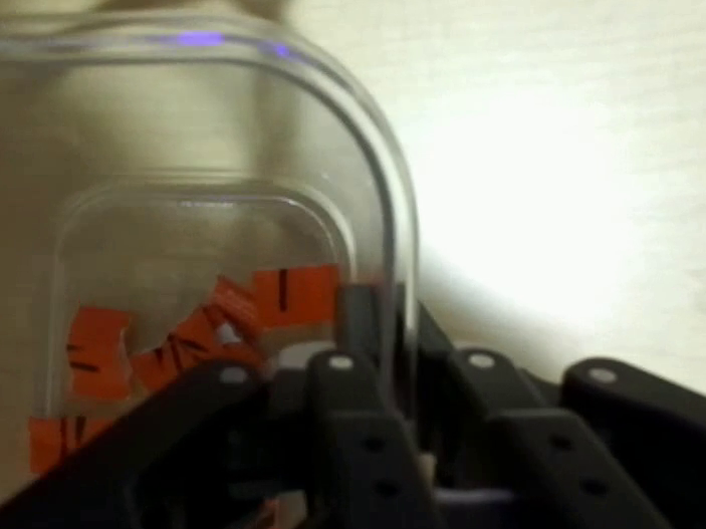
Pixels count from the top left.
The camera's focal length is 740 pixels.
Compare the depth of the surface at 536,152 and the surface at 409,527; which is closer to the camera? the surface at 409,527
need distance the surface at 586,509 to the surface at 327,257 5.9 in
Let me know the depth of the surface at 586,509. 3.4 in
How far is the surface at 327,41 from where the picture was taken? 9.4 in
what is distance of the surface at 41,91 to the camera 9.5 in
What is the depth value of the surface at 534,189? 9.1 in
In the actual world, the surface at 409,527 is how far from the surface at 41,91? 8.5 in
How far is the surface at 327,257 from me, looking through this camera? 9.1 in
